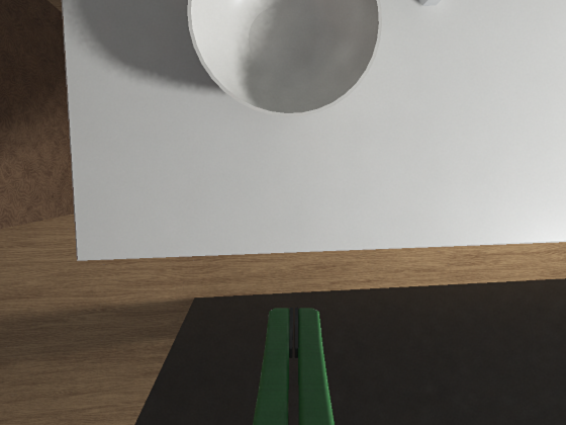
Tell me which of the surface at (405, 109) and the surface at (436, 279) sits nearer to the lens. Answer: The surface at (405, 109).
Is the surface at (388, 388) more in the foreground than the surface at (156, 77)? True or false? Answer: False.
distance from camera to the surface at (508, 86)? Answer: 39.3 centimetres.
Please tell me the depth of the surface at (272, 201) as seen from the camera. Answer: 38.2 centimetres.
